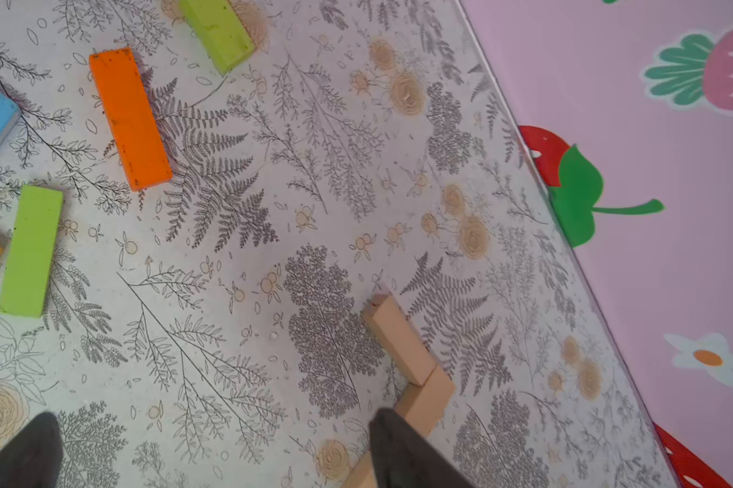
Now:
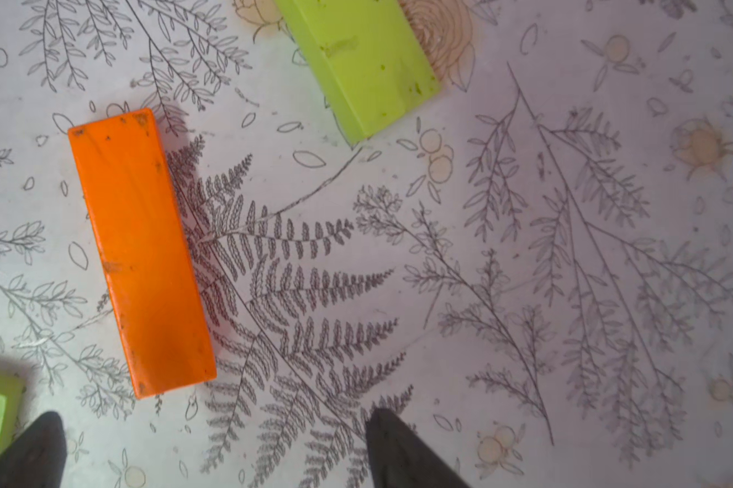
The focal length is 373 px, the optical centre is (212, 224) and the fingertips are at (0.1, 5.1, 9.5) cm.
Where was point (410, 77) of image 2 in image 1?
[243, 42]
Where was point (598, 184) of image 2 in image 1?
[325, 95]
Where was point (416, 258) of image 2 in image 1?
[257, 128]
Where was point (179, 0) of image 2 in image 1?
[135, 3]
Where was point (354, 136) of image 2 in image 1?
[223, 70]
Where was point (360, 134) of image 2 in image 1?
[226, 68]
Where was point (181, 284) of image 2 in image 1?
[152, 133]
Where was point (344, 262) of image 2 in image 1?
[225, 130]
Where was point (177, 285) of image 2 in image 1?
[150, 133]
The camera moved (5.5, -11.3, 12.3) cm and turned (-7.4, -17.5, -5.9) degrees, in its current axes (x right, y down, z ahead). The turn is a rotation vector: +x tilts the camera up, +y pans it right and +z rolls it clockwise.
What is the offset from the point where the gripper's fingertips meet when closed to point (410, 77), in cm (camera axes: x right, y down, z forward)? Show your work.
Match in image 1: (243, 42)
Lens distortion: small, but non-square pixels can throw off triangulation
Depth by eye ≈ 12.3 cm
Right of the camera ≈ 6.5 cm
Down from the camera ≈ -4.5 cm
From the fingertips = (right, down, depth) − fingertips = (6.5, -4.5, 12.3) − (0.1, 5.1, 9.5) = (6.4, -9.6, 2.8) cm
Would closing now pinch that exact spot? no
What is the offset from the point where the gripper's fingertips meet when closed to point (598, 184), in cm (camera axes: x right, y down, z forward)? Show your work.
Match in image 1: (325, 95)
Lens distortion: small, but non-square pixels can throw off triangulation
Depth by eye ≈ 14.1 cm
Right of the camera ≈ 14.7 cm
Down from the camera ≈ -1.4 cm
From the fingertips = (right, down, depth) − fingertips = (14.7, -1.4, 14.1) − (0.1, 5.1, 9.5) = (14.6, -6.5, 4.6) cm
Would closing now pinch that exact spot? no
